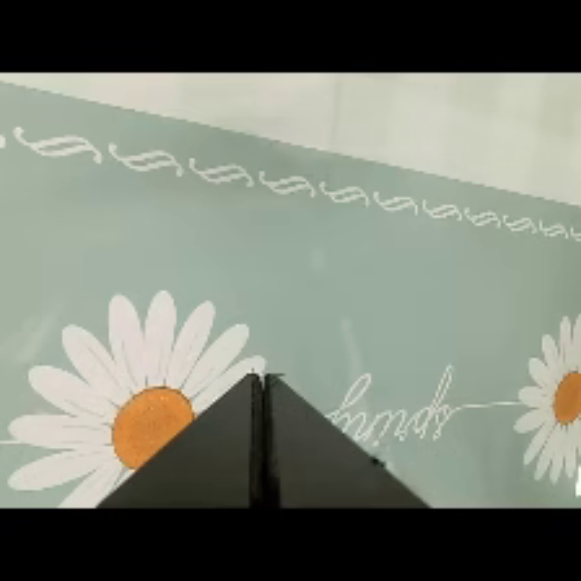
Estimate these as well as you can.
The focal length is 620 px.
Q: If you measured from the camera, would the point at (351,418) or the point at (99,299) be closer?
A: point at (99,299)
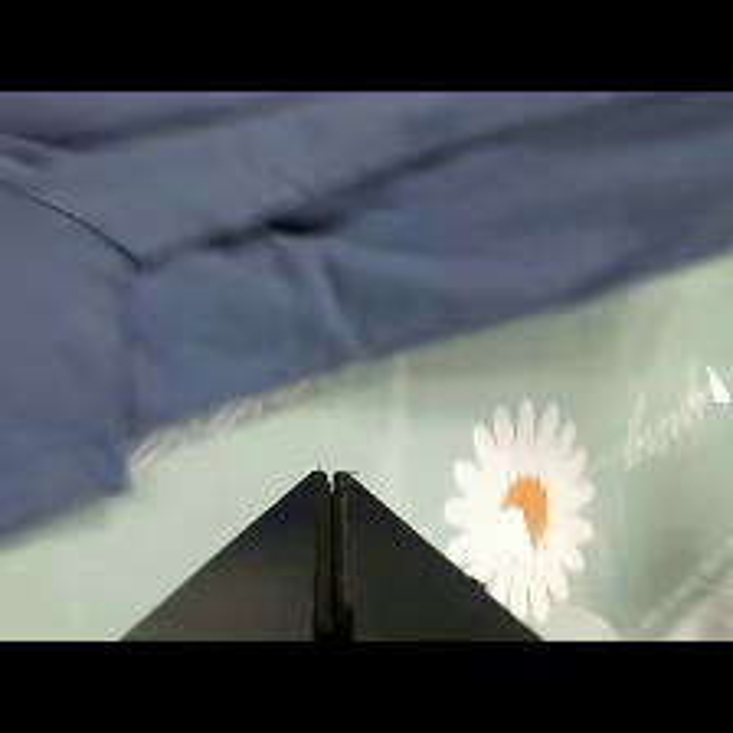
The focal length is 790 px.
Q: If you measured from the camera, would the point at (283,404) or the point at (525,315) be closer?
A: point at (283,404)
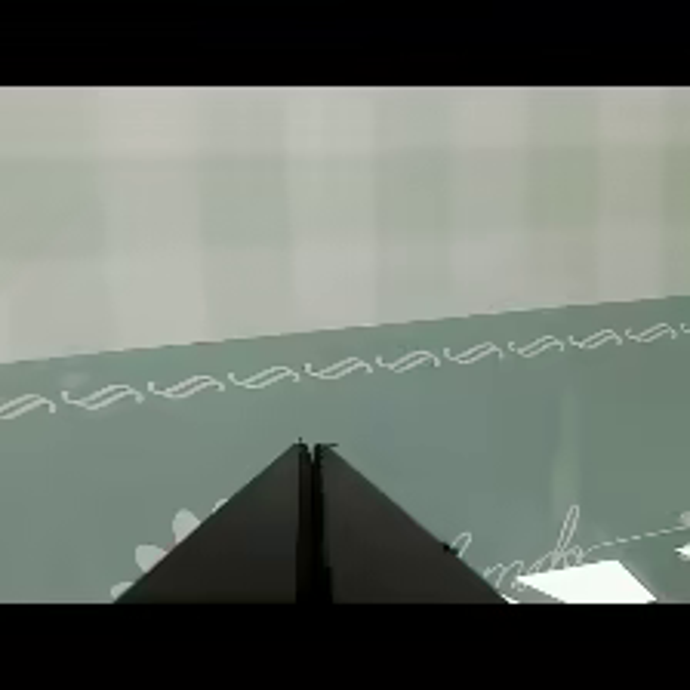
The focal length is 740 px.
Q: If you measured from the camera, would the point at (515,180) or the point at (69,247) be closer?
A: point at (69,247)
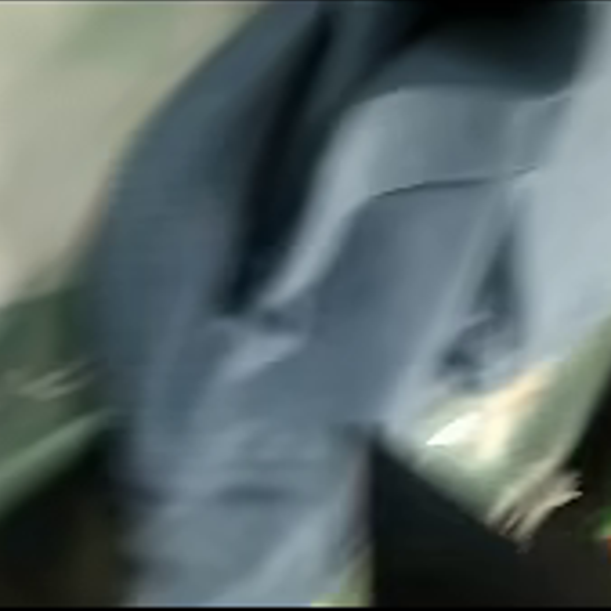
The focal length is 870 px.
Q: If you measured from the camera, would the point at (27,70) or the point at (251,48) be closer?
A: point at (27,70)
